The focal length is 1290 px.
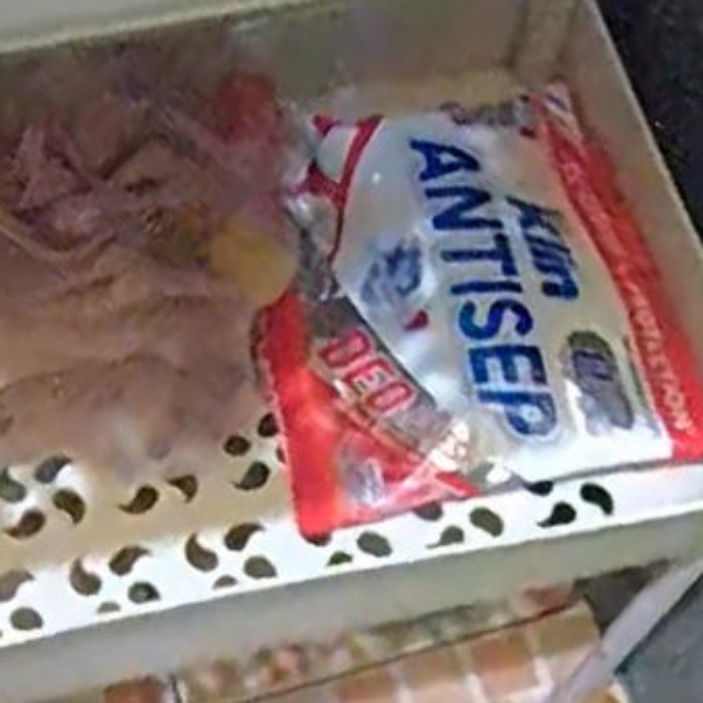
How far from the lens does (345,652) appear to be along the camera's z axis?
611mm

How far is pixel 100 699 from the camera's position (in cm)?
61.9

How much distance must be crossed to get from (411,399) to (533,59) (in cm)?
16.7

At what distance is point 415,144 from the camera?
42.3 centimetres

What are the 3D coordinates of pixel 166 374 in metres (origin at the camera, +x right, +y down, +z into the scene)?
(-0.058, 0.007, 0.401)

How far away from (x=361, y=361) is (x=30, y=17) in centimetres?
27.4

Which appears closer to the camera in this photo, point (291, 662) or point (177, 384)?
point (177, 384)

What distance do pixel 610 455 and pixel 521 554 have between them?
5.0 centimetres

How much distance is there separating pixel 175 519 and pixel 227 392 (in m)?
0.043

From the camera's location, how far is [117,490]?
39.3 centimetres

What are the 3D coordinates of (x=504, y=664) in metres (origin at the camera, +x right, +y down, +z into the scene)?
(0.072, 0.148, 0.607)

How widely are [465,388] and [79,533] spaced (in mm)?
125

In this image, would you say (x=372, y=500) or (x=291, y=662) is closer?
(x=372, y=500)

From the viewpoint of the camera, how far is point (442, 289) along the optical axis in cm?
40.5

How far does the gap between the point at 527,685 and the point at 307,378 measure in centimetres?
26.3

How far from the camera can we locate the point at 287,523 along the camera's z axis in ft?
1.289

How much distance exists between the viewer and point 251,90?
388mm

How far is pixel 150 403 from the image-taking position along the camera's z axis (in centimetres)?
40.1

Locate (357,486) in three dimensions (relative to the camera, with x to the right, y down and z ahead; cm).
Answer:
(0.2, 4.1, 38.9)

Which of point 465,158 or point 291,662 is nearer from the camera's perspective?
point 465,158

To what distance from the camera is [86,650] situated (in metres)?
0.338
